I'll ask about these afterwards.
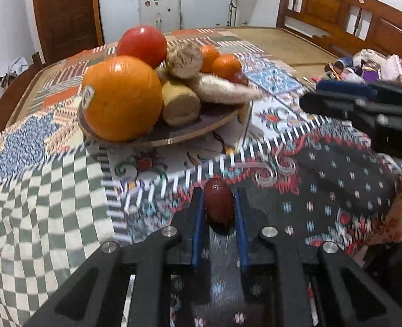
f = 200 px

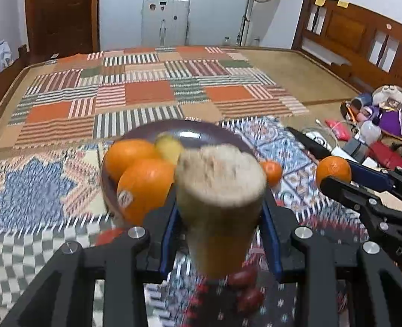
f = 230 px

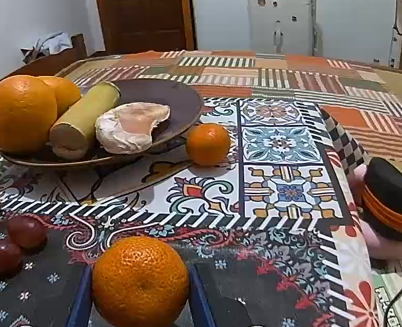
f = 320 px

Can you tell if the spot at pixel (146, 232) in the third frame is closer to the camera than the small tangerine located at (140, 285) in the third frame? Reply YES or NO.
NO
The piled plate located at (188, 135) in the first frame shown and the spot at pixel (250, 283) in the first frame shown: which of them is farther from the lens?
piled plate located at (188, 135) in the first frame shown
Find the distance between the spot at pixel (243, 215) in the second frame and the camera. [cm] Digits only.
9
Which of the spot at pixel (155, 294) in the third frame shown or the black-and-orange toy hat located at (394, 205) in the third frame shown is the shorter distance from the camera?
spot at pixel (155, 294) in the third frame shown
